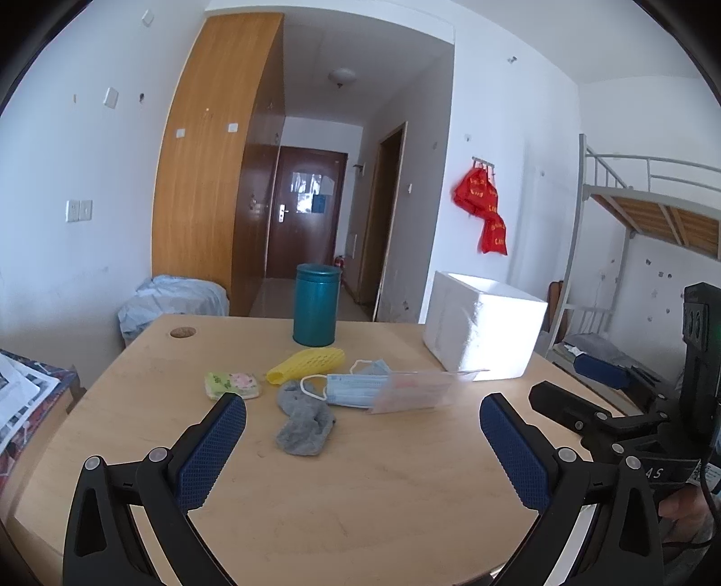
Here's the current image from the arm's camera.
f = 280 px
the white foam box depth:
0.42 m
